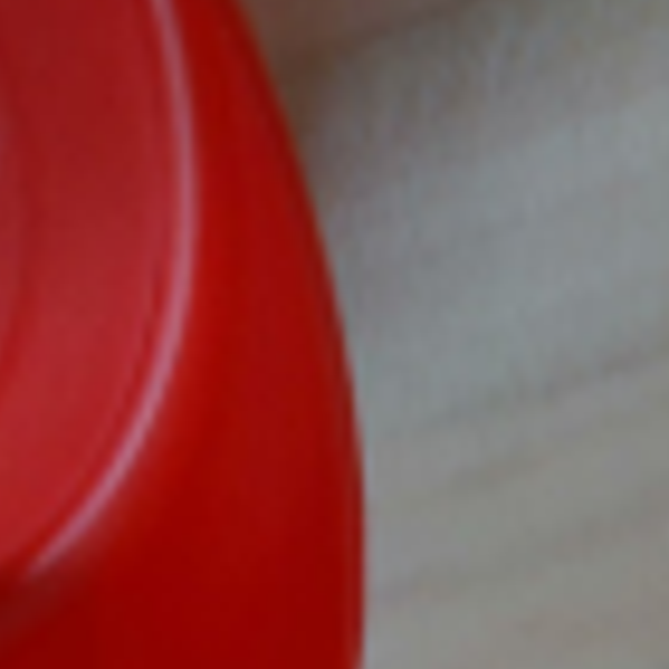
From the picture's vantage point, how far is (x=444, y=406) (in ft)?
0.39

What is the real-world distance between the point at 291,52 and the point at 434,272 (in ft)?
0.07

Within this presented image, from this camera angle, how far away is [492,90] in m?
0.11

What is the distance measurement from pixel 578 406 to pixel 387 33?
3.7 centimetres

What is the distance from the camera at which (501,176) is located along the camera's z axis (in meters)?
0.11

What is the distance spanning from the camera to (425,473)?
122 mm

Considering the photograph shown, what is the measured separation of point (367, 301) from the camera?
115mm

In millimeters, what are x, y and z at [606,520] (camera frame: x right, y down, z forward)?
(29, 15, 129)

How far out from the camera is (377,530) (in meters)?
0.13

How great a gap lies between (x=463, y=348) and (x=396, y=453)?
0.49 inches

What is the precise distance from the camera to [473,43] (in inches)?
4.12

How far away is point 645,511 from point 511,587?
1.6cm

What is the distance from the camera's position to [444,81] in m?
0.10

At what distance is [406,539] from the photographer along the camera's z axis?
128 millimetres

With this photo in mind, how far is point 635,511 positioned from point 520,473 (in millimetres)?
13

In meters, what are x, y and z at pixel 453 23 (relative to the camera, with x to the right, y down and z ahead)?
(0.010, -0.020, 0.104)

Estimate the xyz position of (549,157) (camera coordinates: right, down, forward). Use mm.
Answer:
(20, -12, 110)
